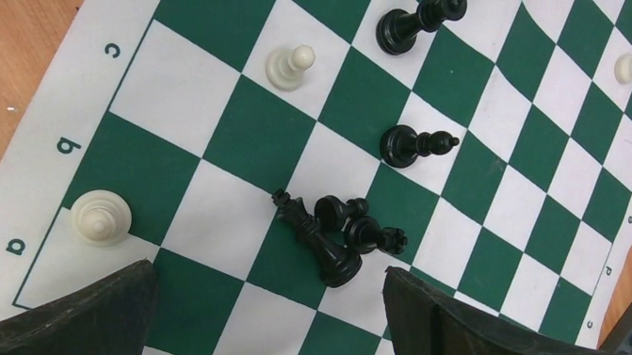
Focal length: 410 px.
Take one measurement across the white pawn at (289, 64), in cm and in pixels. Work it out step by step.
True size: about 1.6 cm
Edge pixels: (288, 49), (293, 89)
Apparent size = sqrt((293 - 288)^2 + (89 - 49)^2) = 40 px
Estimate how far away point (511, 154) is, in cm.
21.7
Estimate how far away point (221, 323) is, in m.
0.164
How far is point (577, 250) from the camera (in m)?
0.247
